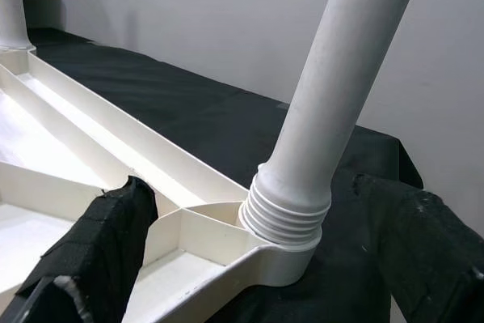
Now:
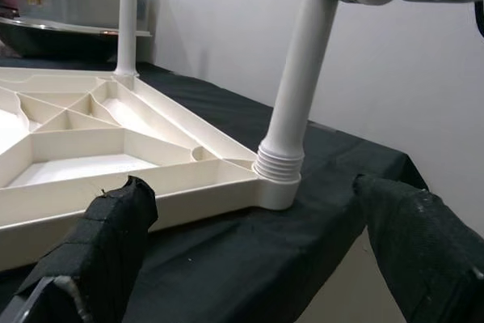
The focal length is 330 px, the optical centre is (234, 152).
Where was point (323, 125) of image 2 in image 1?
hidden
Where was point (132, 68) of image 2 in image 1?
[23, 38]
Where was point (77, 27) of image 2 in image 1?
out of view
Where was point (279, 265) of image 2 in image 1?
out of view
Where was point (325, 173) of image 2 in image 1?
hidden
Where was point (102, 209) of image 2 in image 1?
on the gripper
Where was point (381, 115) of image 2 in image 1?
hidden
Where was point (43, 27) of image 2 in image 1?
out of view
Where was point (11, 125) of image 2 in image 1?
out of view
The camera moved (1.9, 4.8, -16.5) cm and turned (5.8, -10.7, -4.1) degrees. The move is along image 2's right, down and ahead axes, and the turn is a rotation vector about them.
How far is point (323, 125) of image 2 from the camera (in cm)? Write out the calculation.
Match in image 1: hidden, so can't triangulate
Depth by eye ≈ 74.1 cm
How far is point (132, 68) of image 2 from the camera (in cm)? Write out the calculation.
Match in image 1: (23, 38)
Lens distortion: small
With the camera's turn undone = (23, 38) rotated by (-5.8, 10.7, 4.1) degrees = (112, 72)
Shift in x = 112 - 132 = -20 px
Pixels from centre = 112 - 234 = -122 px
Depth = (focal length × move right - pixels from centre × move ahead) / shift = (330 × 1.9 - (-122) × (-16.5)) / (-20) = (627 - 2013) / (-20) = -1386 / (-20) = 69.3 cm
